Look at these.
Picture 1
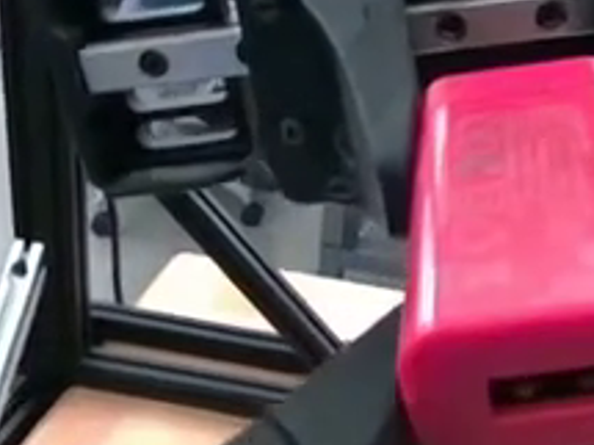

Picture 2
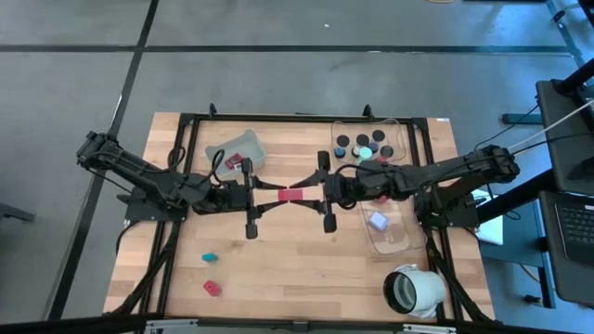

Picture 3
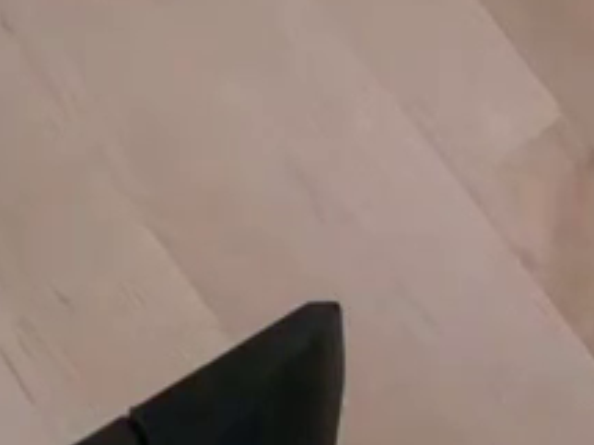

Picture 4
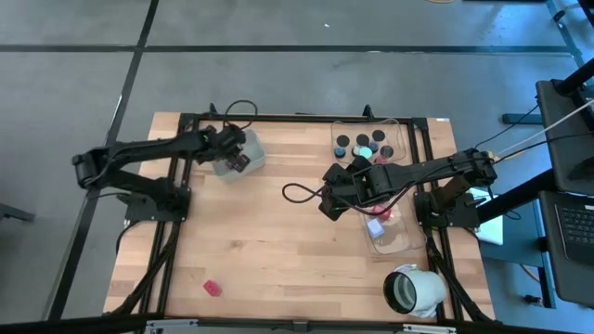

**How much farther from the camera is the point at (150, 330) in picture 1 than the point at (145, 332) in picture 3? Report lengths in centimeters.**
38.5 cm.

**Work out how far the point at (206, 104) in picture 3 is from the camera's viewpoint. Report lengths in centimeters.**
31.7 cm.

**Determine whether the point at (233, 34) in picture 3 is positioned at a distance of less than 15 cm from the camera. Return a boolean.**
False

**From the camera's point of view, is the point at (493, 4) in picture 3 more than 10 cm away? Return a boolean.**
True

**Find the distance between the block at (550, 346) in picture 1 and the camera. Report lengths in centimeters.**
7.3 cm.

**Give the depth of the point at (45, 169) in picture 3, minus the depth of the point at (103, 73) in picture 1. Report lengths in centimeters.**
12.0 cm.

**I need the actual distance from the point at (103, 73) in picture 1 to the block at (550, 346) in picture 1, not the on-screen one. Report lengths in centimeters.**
14.1 cm.

